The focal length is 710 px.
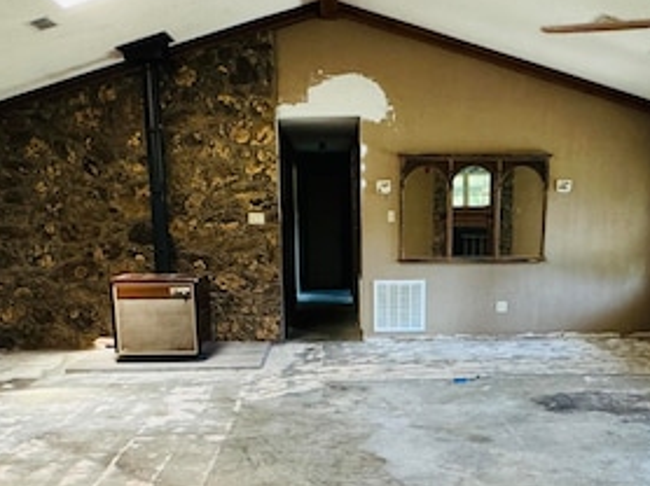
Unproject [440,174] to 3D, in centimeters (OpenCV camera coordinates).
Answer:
(136, -76, 844)

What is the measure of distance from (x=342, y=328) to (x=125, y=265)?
2691 mm

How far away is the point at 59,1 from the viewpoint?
5.68 m

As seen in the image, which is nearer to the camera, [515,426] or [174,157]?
[515,426]

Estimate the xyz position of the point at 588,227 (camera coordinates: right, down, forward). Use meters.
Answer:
(3.02, -0.15, 8.09)

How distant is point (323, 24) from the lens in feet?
26.6

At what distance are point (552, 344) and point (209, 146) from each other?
4.32 m

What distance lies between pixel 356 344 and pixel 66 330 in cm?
324

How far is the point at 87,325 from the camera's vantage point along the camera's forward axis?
8059 millimetres

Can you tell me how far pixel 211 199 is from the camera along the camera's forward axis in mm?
8033

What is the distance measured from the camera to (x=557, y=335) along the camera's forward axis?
8.06m

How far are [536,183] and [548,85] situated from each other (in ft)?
3.47

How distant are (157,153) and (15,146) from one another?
1.55 m

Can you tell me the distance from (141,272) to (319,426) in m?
3.75

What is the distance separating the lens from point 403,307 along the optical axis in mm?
8111

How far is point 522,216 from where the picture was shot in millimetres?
8313

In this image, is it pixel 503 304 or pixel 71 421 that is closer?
pixel 71 421

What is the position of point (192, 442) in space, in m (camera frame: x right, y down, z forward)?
(-0.88, 1.34, 4.64)

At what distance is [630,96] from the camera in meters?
7.96

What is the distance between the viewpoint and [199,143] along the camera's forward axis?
26.4 ft

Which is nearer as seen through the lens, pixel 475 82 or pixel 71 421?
pixel 71 421
